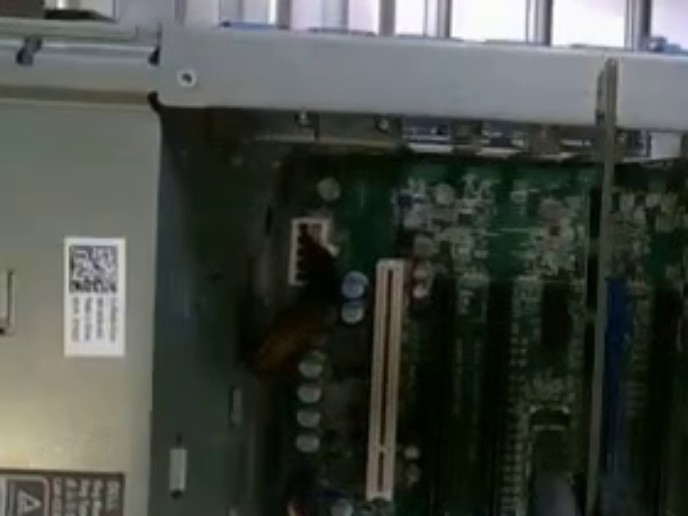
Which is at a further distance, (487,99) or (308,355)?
(308,355)

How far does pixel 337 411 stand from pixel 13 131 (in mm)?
182

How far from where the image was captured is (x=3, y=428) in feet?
0.733

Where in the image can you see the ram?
(598, 362)

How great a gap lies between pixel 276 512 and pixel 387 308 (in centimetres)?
8.8

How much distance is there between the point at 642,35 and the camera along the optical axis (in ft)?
1.195

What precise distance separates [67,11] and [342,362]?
0.564ft

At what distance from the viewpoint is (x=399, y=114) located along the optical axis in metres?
0.208

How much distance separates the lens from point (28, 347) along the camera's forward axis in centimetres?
22.2

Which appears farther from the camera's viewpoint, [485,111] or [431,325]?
[431,325]

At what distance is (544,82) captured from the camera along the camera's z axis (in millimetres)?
202

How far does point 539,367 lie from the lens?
0.357m

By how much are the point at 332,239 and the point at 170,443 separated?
13.5 cm

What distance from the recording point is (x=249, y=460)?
339 mm

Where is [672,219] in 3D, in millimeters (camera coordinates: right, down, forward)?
(122, -14, 349)

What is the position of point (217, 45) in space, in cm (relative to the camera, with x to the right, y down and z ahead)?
(-2.6, -4.5, 20.9)

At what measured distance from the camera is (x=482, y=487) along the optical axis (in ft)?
1.184

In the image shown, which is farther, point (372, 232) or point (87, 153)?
point (372, 232)
